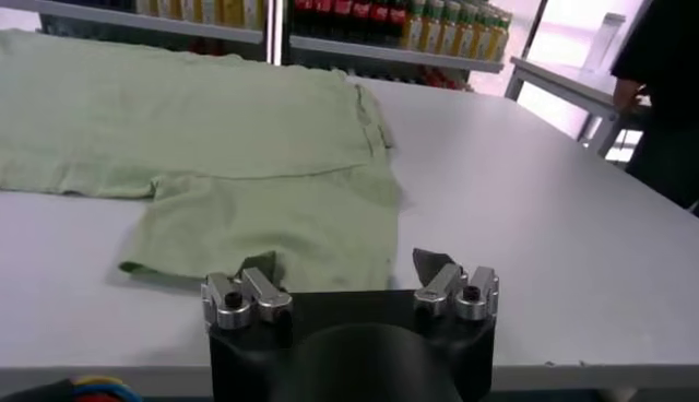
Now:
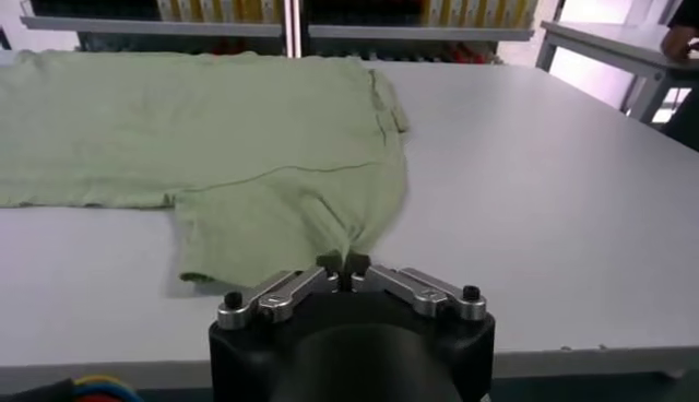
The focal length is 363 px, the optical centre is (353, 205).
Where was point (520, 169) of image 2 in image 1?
[499, 191]
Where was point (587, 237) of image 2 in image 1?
[562, 259]
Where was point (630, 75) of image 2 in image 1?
[586, 113]
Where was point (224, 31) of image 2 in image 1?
[203, 31]
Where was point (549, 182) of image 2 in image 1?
[526, 206]
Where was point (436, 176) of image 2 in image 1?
[421, 192]
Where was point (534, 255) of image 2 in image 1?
[516, 273]
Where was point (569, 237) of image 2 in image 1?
[546, 258]
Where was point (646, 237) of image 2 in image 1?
[613, 262]
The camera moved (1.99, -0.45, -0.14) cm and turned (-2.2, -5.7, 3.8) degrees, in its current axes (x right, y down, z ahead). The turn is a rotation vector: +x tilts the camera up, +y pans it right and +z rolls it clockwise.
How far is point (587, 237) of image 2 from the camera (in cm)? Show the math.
Match in image 1: (562, 259)
Lens distortion: small
Without the rotation = (562, 259) rotated by (2.2, 5.7, -3.8) degrees = (615, 232)
Parallax in x = 615 - 587 = 28 px
Pixels from centre = 615 - 353 = 262 px
Depth = (focal length × move right - pixels from centre × move ahead) / parallax = (363 × 1.99 - 262 × (-0.14)) / 28 = (722.37 - (-36.68)) / 28 = 759.05 / 28 = 27.1 cm
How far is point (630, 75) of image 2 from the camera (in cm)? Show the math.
Match in image 1: (586, 113)
Lens distortion: small
Without the rotation = (586, 113) rotated by (2.2, 5.7, -3.8) degrees = (636, 73)
Parallax in x = 636 - 630 = 6 px, too small to triangulate
Estimated depth ≈ 217.0 cm
